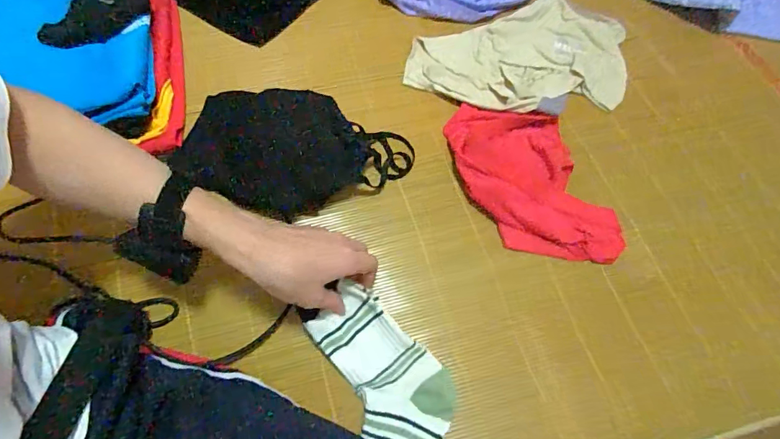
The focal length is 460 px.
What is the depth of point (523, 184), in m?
0.540
